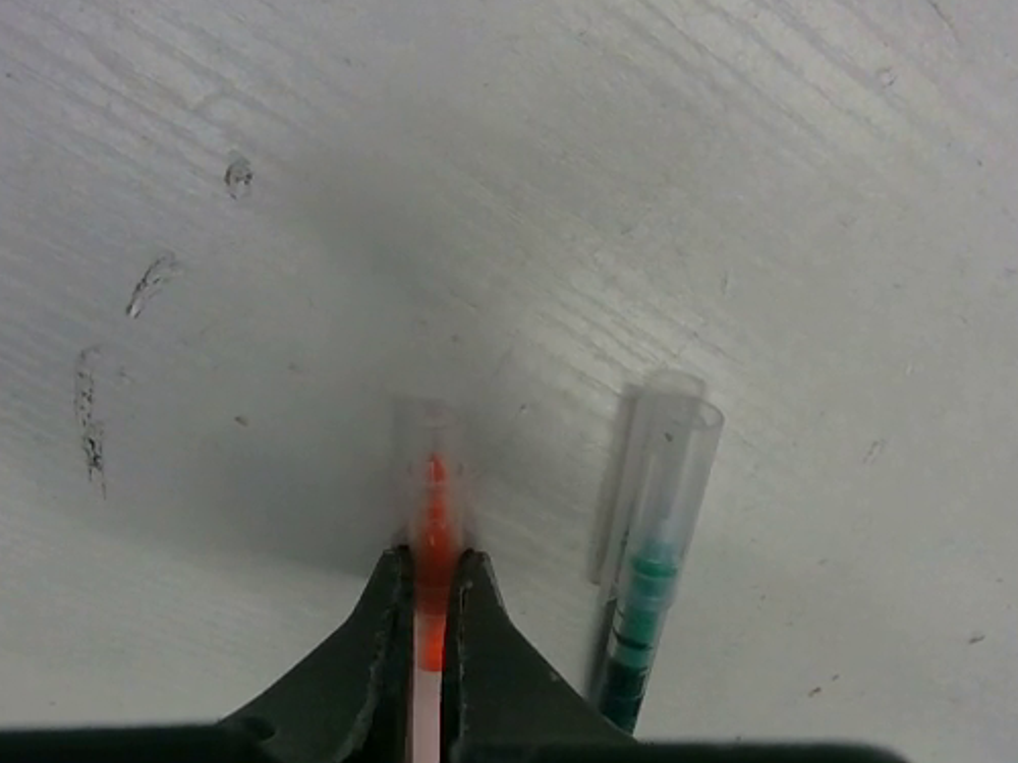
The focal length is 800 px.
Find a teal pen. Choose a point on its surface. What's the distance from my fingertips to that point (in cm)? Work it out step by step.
Where the fingertips would meet: pixel (451, 573), depth ≈ 14.8 cm
Teal pen: pixel (674, 430), depth ≈ 14.0 cm
Ahead = object depth − fingertip depth = 14.0 − 14.8 = -0.8 cm
Right of the fingertips ≈ 4.0 cm
Down from the fingertips ≈ -2.6 cm
Straight-line distance = √(ahead² + right² + down²) = √((-0.8)² + 4.0² + (-2.6)²) = 4.8 cm
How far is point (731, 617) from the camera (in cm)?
16.3
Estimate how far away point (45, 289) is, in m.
0.12
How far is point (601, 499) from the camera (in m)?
0.14
